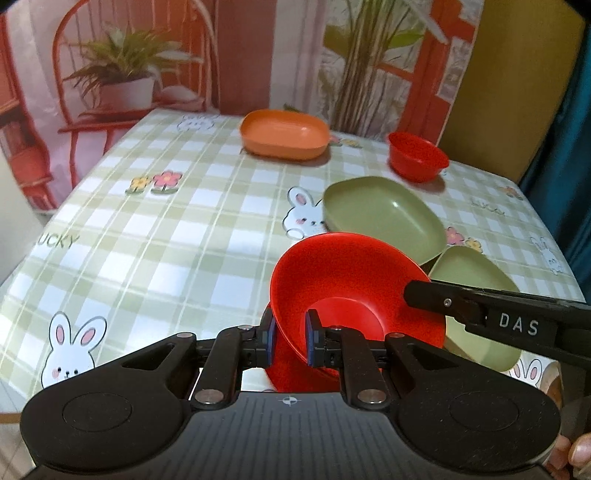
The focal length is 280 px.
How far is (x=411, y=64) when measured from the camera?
1.401 ft

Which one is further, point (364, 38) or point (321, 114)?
point (321, 114)

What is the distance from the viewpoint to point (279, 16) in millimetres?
376

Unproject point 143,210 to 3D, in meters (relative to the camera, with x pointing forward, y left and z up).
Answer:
(0.315, 0.187, 0.050)

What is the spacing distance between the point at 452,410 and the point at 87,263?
33.9 cm

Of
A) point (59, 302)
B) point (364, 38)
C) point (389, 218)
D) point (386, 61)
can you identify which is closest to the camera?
point (59, 302)

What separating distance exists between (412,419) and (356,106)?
60.7cm

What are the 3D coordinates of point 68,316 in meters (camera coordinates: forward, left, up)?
(0.210, 0.228, -0.068)

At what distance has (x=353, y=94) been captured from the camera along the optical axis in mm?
508

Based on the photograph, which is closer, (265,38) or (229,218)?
(229,218)

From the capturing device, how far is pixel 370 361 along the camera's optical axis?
7.7 centimetres

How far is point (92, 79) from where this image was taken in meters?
0.42

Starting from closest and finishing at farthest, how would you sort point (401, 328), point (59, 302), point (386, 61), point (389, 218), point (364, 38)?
point (401, 328)
point (59, 302)
point (389, 218)
point (364, 38)
point (386, 61)

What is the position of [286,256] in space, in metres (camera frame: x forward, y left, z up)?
(0.177, 0.002, -0.004)

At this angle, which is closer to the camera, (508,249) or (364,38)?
(508,249)

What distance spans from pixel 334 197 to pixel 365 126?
0.33 m

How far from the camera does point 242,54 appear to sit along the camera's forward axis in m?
0.45

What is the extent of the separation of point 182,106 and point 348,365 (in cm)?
65.5

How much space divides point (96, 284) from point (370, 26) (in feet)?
1.95

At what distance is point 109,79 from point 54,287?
504 millimetres

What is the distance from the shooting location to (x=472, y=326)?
0.11 meters

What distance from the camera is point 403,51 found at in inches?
16.04

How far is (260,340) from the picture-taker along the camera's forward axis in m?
0.10
